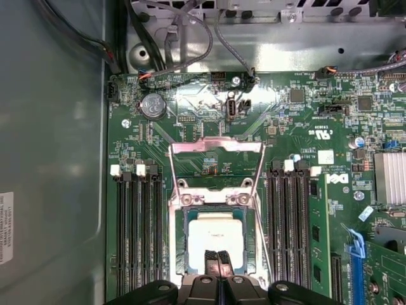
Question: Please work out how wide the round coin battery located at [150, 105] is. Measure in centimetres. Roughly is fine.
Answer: 2 centimeters

